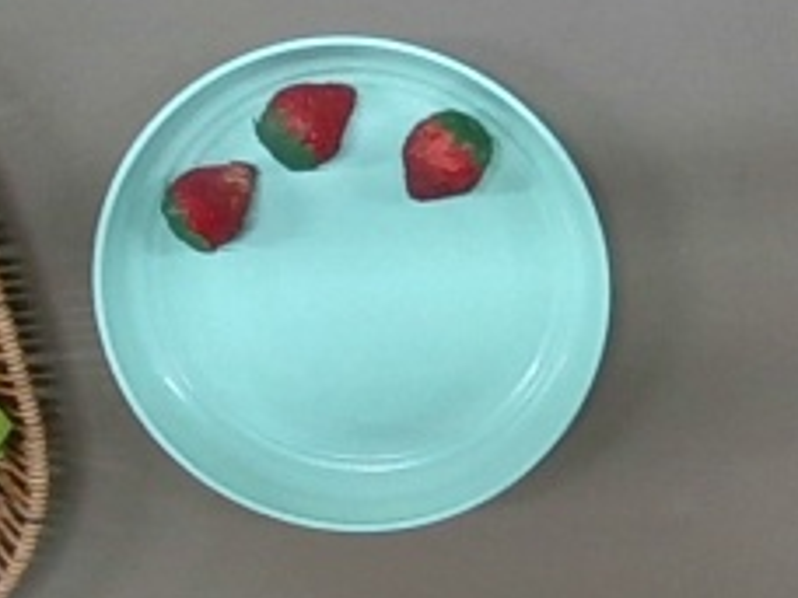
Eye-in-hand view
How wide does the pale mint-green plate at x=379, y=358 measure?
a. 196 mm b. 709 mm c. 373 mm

a. 196 mm

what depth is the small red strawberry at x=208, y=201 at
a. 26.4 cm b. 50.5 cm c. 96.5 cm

b. 50.5 cm

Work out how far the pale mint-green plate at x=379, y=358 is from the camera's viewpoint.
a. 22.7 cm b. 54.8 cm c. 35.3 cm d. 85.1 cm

b. 54.8 cm

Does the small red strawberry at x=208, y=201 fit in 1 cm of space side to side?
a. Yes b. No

b. No

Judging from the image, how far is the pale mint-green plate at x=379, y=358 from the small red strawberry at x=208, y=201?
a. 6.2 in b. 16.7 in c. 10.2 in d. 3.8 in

d. 3.8 in

